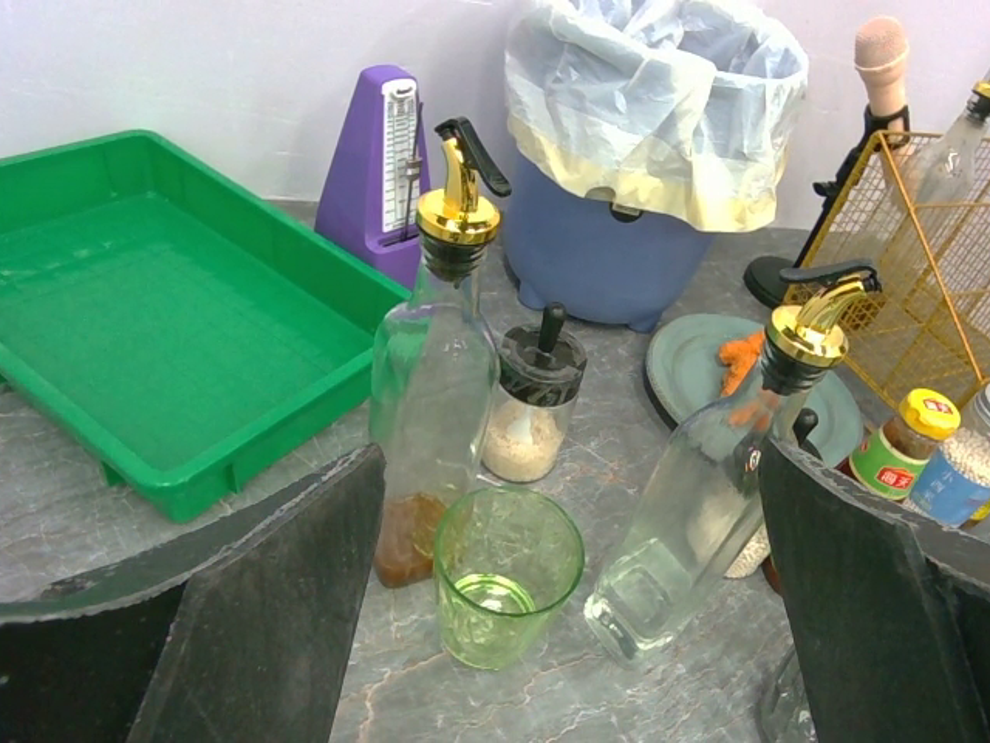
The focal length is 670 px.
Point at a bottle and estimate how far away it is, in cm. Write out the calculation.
Location: (436, 355)
Edges: (375, 348), (497, 356)
Apparent size = sqrt((497 - 375)^2 + (356 - 348)^2) = 122 px
Physical size: about 5.9 cm
Depth = focal length * physical size / apparent size = 670 * 5.9 / 122 = 32.4 cm
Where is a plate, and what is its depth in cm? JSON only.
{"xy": [682, 364], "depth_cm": 65.6}
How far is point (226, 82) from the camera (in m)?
0.625
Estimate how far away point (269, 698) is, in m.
0.092
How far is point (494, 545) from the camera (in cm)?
42.1
